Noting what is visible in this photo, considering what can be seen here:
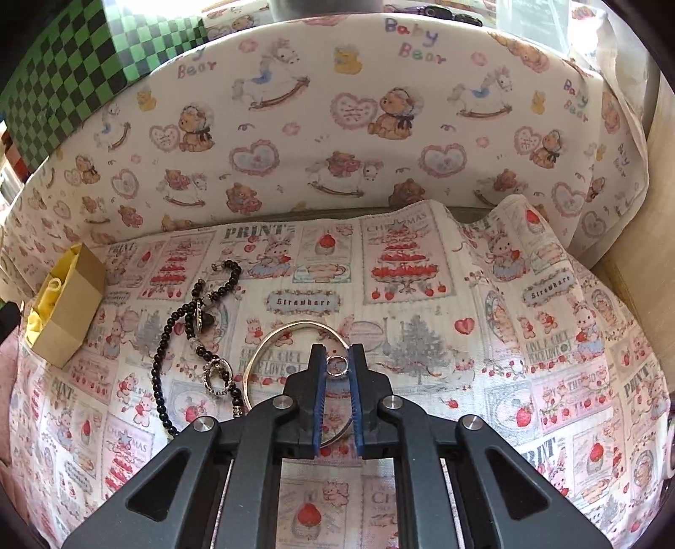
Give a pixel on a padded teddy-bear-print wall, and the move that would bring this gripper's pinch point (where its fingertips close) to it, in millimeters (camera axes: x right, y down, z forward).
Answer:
(337, 126), offset (-1, -138, 14)

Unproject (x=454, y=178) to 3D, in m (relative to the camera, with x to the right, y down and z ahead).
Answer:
(0.090, -0.082, 0.172)

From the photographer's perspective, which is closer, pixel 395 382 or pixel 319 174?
pixel 395 382

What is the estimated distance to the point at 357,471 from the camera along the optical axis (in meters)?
0.10

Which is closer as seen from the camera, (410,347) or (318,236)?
(410,347)

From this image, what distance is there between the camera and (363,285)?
6.08 inches

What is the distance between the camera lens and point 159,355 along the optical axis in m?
0.14

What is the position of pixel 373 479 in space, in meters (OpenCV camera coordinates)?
(0.017, 0.089, 0.094)

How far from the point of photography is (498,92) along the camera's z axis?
108mm

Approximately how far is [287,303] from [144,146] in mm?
167

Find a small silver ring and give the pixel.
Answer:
(337, 367)

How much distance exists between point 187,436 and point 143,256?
0.707ft

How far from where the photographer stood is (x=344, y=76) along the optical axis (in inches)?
4.49

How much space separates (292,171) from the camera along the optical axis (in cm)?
17.3

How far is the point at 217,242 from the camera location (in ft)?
0.64

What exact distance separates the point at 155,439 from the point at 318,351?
0.12m

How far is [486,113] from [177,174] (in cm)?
23.1

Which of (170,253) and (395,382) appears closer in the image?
(395,382)

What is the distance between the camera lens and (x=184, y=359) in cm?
13.7

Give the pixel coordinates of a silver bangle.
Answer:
[269,339]
